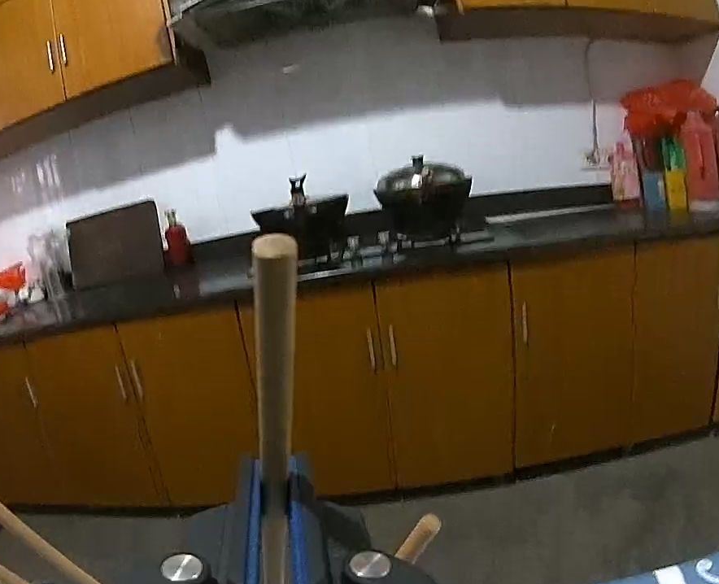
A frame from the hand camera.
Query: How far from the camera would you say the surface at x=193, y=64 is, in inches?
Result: 60.7 inches
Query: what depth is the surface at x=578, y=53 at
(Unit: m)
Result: 1.707 metres
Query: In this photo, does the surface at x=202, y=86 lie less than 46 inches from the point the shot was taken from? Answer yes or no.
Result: no
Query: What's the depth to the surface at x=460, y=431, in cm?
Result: 143.4 centimetres
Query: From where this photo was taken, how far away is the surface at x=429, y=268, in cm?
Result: 132.0 centimetres
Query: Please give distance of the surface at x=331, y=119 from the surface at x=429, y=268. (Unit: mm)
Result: 780 millimetres
